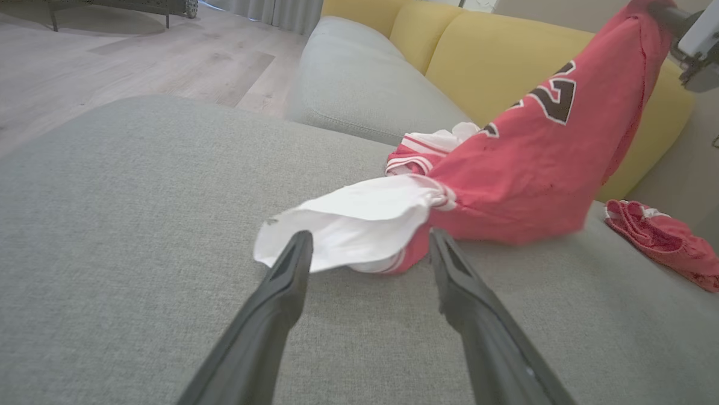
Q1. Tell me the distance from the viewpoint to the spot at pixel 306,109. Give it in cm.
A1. 61.4 cm

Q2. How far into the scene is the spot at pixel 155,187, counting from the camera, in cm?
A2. 24.7 cm

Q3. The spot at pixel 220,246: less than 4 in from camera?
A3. no

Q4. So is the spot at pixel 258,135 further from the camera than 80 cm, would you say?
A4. no

